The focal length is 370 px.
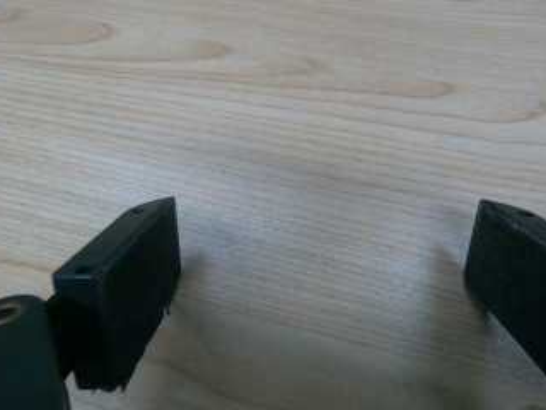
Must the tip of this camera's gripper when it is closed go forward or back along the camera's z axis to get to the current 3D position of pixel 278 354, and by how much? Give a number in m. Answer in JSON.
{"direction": "back", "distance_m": 0.019}

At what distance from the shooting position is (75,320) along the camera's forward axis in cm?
6.3

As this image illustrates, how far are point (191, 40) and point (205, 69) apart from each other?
0.018m

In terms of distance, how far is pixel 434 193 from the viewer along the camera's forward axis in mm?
112

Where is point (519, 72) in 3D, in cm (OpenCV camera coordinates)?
(9.1, -4.9, 13.3)

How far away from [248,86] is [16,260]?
9.1cm

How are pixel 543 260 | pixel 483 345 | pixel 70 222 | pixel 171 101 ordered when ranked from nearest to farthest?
pixel 543 260 < pixel 483 345 < pixel 70 222 < pixel 171 101

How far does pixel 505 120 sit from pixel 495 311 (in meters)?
0.075

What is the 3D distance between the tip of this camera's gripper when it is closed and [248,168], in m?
0.028

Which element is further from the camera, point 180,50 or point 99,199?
point 180,50

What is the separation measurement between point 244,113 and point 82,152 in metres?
0.055

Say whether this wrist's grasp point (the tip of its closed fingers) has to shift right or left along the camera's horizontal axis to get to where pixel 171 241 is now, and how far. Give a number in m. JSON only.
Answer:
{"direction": "left", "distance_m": 0.036}

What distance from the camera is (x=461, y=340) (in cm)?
9.3

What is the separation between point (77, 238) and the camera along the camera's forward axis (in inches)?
4.31

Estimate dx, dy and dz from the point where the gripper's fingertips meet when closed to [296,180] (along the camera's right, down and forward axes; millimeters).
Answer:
(-6, -14, 4)

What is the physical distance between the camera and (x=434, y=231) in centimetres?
10.6

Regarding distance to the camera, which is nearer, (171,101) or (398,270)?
(398,270)

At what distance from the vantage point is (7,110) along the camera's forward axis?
13.4 centimetres

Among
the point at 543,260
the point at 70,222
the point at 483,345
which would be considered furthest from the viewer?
the point at 70,222

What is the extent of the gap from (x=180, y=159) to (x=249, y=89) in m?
0.037

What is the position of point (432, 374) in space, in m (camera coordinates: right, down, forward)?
(0.039, 0.042, 0.089)

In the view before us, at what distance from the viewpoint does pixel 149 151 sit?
12.3 centimetres

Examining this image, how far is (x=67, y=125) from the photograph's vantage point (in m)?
0.130

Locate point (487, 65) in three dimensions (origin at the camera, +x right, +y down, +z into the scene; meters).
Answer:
(0.080, -0.052, 0.136)

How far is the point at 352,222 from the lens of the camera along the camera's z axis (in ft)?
0.356

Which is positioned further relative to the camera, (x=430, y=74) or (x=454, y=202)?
(x=430, y=74)

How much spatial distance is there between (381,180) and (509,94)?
0.201ft
